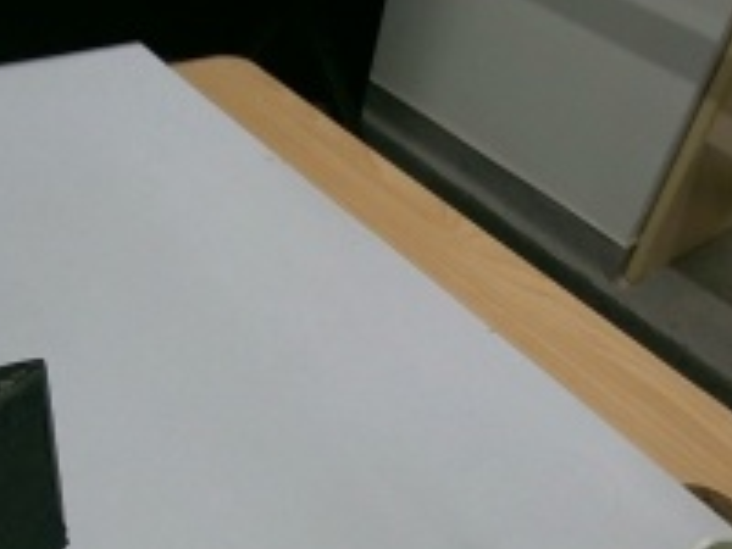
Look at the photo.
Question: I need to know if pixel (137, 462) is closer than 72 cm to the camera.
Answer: yep

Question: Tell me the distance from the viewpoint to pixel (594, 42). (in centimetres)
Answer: 149.8

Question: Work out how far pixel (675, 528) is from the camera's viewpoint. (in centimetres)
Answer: 35.6

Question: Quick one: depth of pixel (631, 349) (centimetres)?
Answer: 48.9

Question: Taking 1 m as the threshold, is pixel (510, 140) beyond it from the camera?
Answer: yep

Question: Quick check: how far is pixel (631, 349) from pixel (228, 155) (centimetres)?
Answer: 29.5

